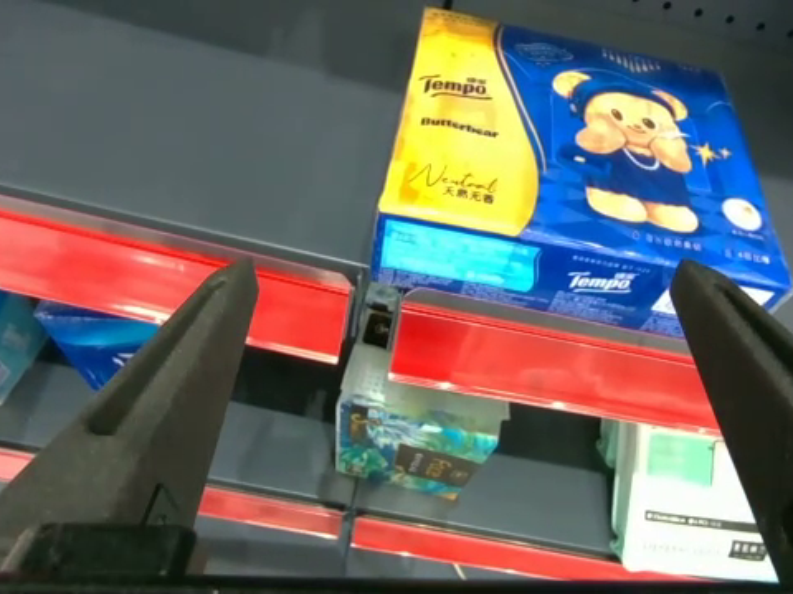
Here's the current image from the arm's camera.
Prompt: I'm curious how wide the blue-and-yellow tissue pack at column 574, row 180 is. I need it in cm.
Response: about 15.3 cm

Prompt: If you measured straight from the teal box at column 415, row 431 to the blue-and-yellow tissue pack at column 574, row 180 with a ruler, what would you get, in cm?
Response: about 29.0 cm

